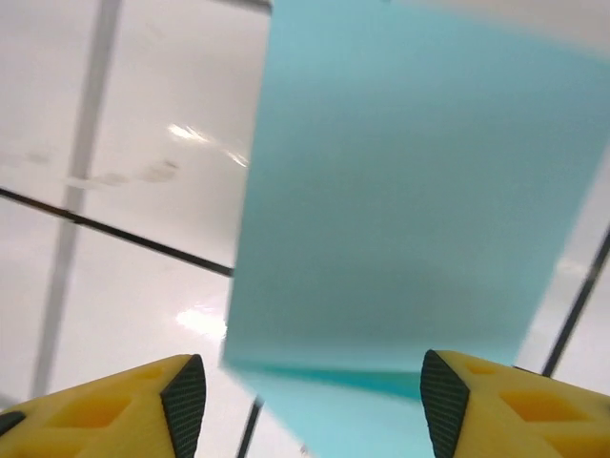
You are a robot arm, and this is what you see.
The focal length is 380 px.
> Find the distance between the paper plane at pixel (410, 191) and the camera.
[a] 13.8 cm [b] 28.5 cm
a
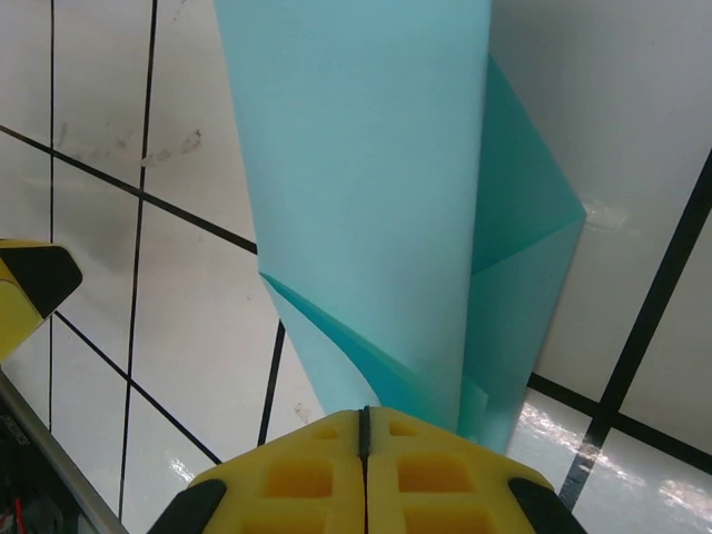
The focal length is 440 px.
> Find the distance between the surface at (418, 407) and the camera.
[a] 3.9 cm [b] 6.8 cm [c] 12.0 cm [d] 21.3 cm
c
